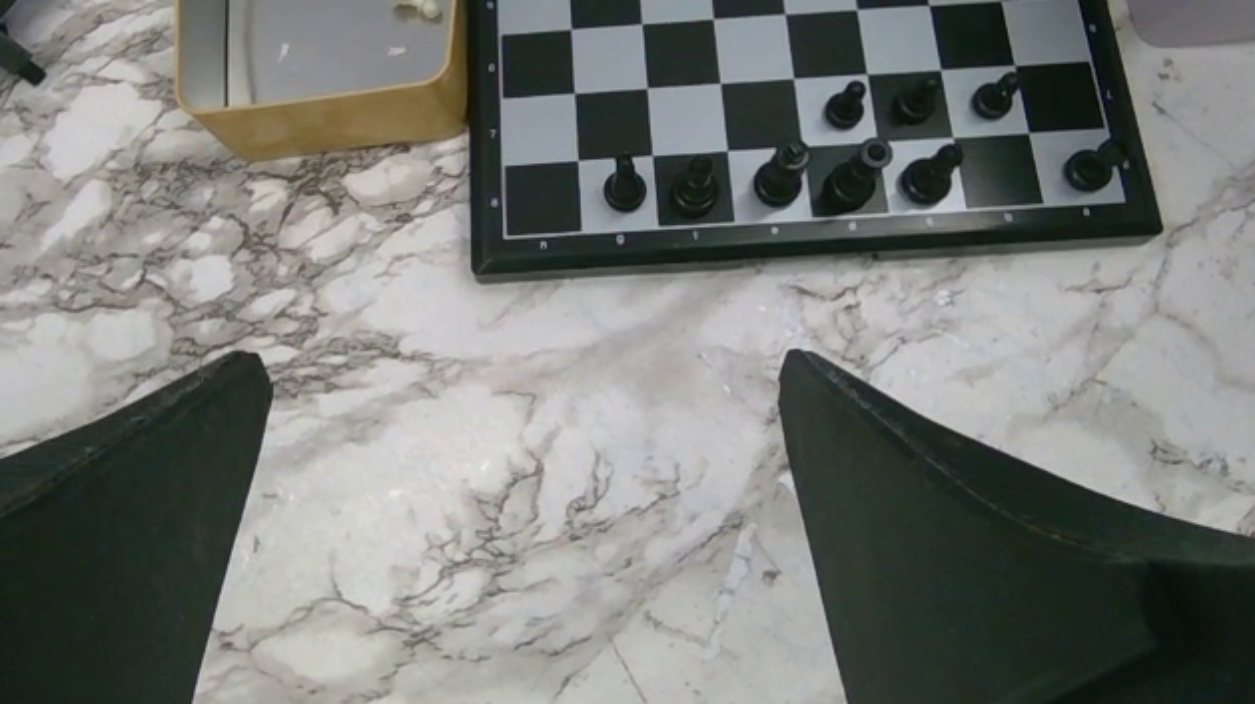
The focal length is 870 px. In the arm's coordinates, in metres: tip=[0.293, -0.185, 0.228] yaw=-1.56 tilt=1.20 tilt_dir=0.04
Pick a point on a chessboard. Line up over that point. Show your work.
Chessboard: pixel (799, 70)
Spot straight below the gripper: (576, 475)
Error right in the picture ≈ 0.099 m
Error up in the picture ≈ 0.168 m
Picture right, in the arm's axes = (cos(yaw), sin(yaw)) = (cos(-1.56), sin(-1.56)) = (0.011, -1.000)
Picture up, in the arm's axes = (-sin(yaw), cos(yaw)) = (1.000, 0.011)
Move = error right × picture right + error up × picture up = 0.099 × (0.011, -1.000) + 0.168 × (1.000, 0.011) = (0.169, -0.097) m
New position = tip + move = (0.293, -0.185) + (0.169, -0.097) = (0.462, -0.282) m
Length of the move = √(0.169² + (-0.097)²) = 0.195 m
Lined up before moving (within 0.02 m)? 0.195 ≥ 0.02, so no
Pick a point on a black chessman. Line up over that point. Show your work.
Black chessman: pixel (850, 182)
Spot straight below the gripper: (576, 475)
Error right in the picture ≈ 0.114 m
Error up in the picture ≈ 0.114 m
Picture right, in the arm's axes = (cos(yaw), sin(yaw)) = (cos(-1.56), sin(-1.56)) = (0.011, -1.000)
Picture up, in the arm's axes = (-sin(yaw), cos(yaw)) = (1.000, 0.011)
Move = error right × picture right + error up × picture up = 0.114 × (0.011, -1.000) + 0.114 × (1.000, 0.011) = (0.115, -0.113) m
New position = tip + move = (0.293, -0.185) + (0.115, -0.113) = (0.408, -0.298) m
Length of the move = √(0.115² + (-0.113)²) = 0.161 m
Lined up before moving (within 0.02 m)? 0.161 ≥ 0.02, so no
